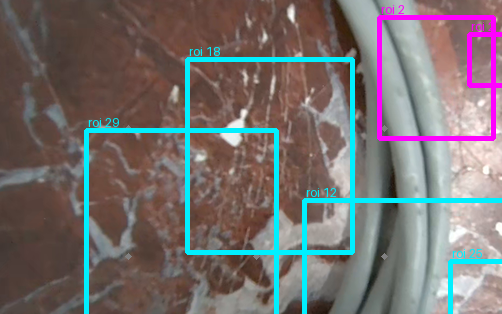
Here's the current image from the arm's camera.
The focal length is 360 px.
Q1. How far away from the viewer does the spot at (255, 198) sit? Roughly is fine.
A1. 9 centimeters

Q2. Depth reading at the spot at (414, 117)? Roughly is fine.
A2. 8 centimeters

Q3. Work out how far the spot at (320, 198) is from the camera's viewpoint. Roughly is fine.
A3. 9 centimeters

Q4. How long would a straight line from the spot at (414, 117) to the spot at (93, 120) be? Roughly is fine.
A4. 7 centimeters

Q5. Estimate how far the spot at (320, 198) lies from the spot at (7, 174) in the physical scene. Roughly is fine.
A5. 7 centimeters

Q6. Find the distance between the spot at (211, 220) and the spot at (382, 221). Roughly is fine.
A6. 4 centimeters

